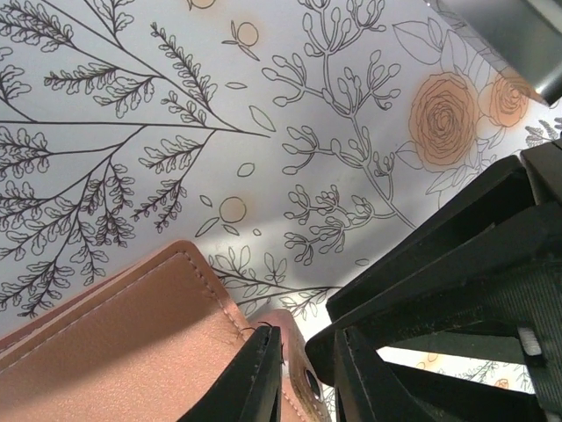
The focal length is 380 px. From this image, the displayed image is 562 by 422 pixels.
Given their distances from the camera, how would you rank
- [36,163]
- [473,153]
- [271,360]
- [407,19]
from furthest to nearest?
[473,153] → [407,19] → [36,163] → [271,360]

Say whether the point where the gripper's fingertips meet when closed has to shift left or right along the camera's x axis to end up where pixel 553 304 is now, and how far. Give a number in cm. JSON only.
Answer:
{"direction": "right", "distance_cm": 4.2}

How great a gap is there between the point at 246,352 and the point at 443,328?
4.5cm

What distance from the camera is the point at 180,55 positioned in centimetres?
11.1

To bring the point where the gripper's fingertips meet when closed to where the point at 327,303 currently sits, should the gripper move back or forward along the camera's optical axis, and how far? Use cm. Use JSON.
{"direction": "forward", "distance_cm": 4.0}

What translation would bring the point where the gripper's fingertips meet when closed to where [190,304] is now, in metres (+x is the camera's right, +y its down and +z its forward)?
(-0.032, -0.008, 0.012)

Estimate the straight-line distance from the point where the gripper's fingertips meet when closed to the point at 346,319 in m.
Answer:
0.016

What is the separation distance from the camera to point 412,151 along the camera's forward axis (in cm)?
15.1

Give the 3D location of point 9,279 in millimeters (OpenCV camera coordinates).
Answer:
(-73, 18, 106)

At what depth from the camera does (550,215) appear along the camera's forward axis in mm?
71

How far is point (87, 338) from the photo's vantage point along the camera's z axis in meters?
0.098

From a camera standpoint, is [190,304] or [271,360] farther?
[190,304]

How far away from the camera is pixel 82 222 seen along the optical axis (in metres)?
0.110

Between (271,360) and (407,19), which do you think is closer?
(271,360)

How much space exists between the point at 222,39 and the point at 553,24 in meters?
0.085

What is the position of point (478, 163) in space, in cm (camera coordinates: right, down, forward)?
(9.0, -2.1, 16.7)

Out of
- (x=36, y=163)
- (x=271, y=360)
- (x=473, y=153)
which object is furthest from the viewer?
(x=473, y=153)

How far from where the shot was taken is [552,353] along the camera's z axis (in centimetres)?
7.1

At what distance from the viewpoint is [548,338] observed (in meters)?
0.070

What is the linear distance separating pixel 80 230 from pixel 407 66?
0.126 metres

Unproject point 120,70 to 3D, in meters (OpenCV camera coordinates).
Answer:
(-0.044, -0.038, 0.106)

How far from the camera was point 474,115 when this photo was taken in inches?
6.33

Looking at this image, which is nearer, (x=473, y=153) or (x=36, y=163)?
(x=36, y=163)

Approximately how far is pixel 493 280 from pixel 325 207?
2.93 inches

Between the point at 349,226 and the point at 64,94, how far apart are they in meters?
0.101

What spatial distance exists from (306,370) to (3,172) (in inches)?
4.23

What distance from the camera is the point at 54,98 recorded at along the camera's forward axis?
0.333ft
